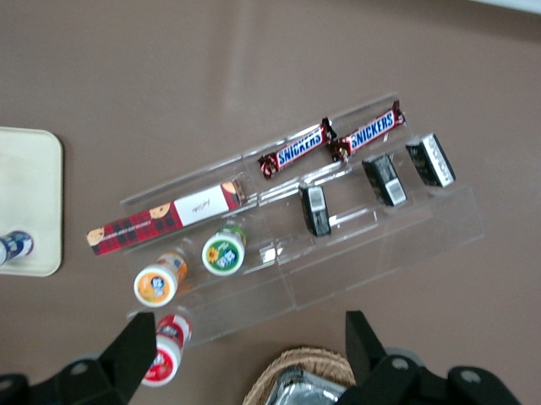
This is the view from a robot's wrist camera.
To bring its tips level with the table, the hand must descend 44.1 centimeters.
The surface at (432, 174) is 13.1 centimeters above the table.
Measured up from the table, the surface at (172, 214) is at 10.9 centimeters.
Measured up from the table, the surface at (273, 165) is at 4.2 centimeters.
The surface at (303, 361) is 2.6 centimeters above the table.
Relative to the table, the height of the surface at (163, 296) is 16.6 centimeters.
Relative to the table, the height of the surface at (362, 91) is 0.0 centimeters.
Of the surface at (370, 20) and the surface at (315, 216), the surface at (370, 20) is lower.
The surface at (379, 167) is 13.9 centimeters above the table.
